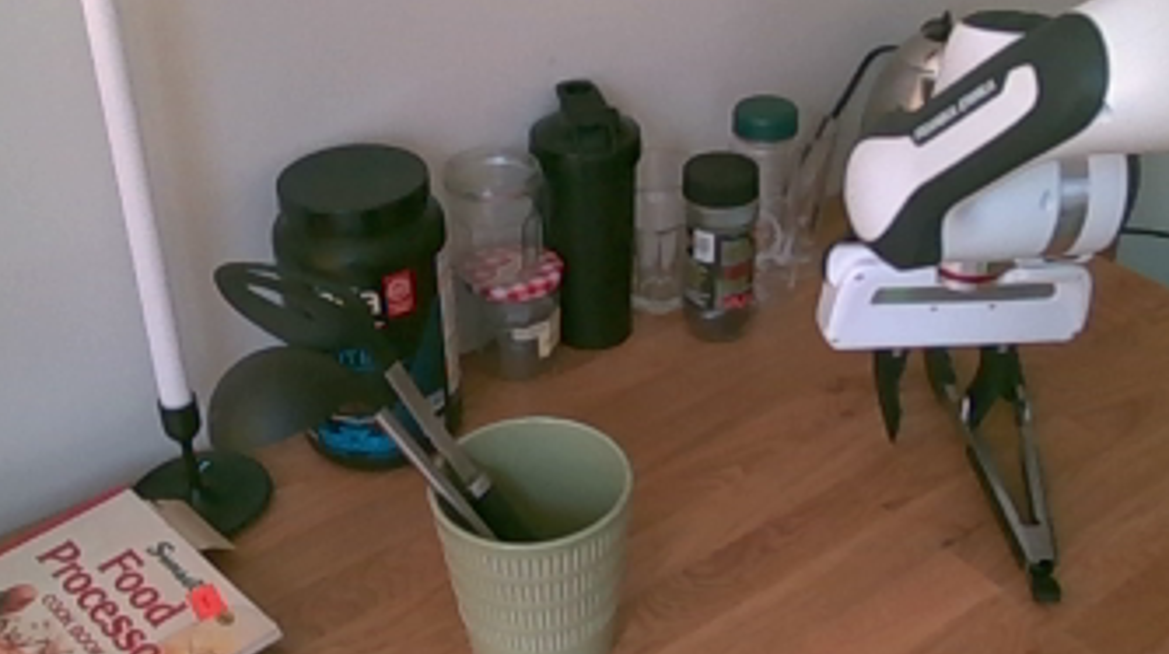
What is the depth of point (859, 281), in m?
0.989
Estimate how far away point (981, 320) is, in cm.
101.7
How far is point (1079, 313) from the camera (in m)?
1.020
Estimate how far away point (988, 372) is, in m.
1.055
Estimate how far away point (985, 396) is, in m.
1.065
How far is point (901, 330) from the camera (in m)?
1.015
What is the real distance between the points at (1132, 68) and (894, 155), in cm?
18.3
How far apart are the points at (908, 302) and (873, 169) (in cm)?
19.8
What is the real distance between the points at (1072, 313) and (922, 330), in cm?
11.2
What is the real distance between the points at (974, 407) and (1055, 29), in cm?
46.8
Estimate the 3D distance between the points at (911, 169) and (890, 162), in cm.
2.1
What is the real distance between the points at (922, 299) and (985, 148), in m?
0.288
